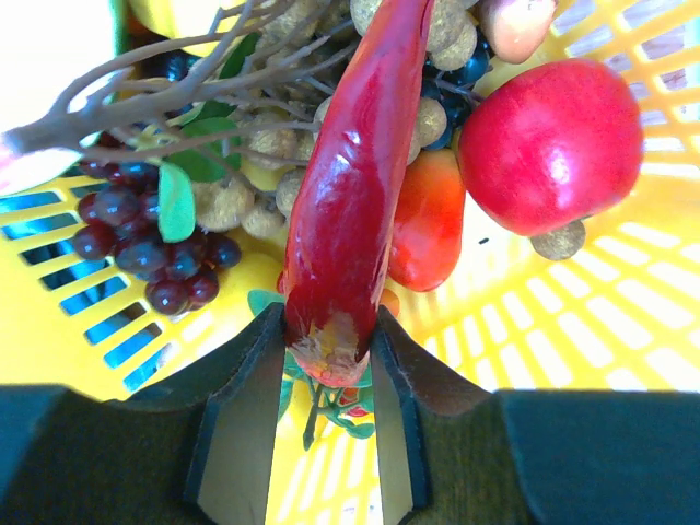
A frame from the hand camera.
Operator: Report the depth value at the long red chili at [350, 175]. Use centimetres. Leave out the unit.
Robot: 10.1
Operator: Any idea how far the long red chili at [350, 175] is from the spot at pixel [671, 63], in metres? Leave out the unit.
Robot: 0.145
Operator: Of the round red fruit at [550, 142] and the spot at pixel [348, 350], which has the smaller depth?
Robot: spot at pixel [348, 350]
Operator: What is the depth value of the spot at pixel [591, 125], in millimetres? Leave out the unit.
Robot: 170
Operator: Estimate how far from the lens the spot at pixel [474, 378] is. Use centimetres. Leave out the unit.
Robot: 20.5
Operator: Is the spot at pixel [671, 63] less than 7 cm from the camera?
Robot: No
